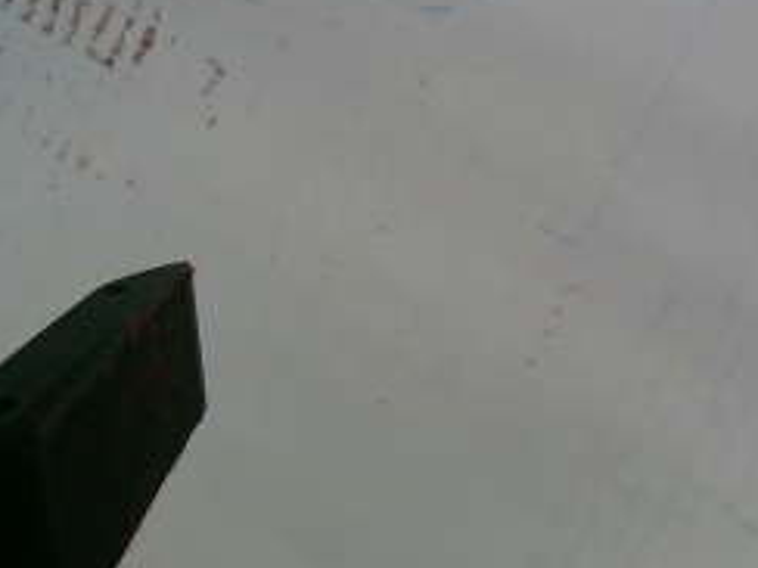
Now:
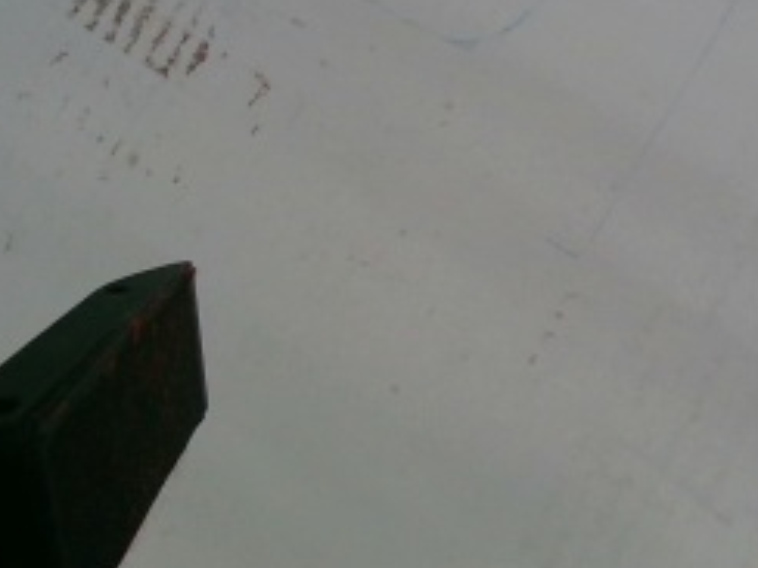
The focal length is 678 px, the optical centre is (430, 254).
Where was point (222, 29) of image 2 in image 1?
[168, 11]
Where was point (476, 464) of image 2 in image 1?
[475, 479]
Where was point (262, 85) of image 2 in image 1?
[216, 71]
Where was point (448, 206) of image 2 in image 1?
[430, 195]
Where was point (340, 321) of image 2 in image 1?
[317, 329]
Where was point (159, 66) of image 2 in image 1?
[104, 57]
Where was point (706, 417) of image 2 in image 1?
[728, 417]
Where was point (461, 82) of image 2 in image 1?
[436, 54]
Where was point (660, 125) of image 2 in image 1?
[663, 90]
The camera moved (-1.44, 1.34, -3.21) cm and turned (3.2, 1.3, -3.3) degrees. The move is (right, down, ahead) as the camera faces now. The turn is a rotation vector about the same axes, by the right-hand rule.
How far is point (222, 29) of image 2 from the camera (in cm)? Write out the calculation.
Match in image 1: (168, 11)
Lens distortion: small
Without the rotation = (168, 11) rotated by (-3.2, -1.3, 3.3) degrees = (169, 36)
Shift in x = 169 − 222 = -53 px
Pixels from centre = 169 − 430 = -261 px
Depth = (focal length × move right − pixels from centre × move ahead) / shift = (678 × (-1.44) − (-261) × (-3.21)) / (-53) = (-976.32 − 837.81) / (-53) = -1814.13 / (-53) = 34.2 cm
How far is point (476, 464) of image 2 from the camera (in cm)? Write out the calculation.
Match in image 1: (475, 479)
Lens distortion: small
Without the rotation = (475, 479) rotated by (-3.2, -1.3, 3.3) degrees = (446, 523)
Shift in y = 523 − 464 = 59 px
Pixels from centre = 523 − 254 = 269 px
Depth = (focal length × move down − pixels from centre × move ahead) / shift = (678 × 1.34 − 269 × (-3.21)) / 59 = (908.52 − (-863.49)) / 59 = 1772.01 / 59 = 30.0 cm
